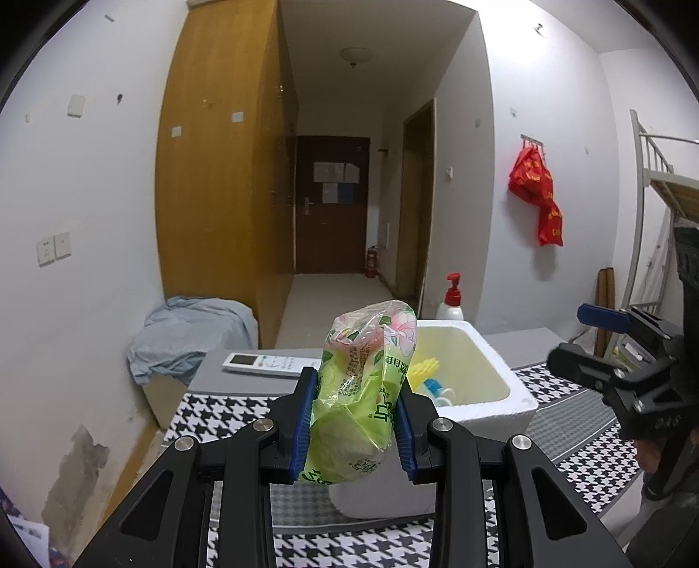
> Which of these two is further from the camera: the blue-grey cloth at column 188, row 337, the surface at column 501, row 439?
the blue-grey cloth at column 188, row 337
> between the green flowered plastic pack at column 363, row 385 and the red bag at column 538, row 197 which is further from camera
the red bag
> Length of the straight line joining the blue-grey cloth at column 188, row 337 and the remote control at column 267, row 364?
77.8 centimetres
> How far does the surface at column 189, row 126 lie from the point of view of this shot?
99.2 centimetres
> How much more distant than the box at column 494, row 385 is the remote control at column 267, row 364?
25.3 centimetres
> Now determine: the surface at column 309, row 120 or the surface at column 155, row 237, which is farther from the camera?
the surface at column 309, row 120
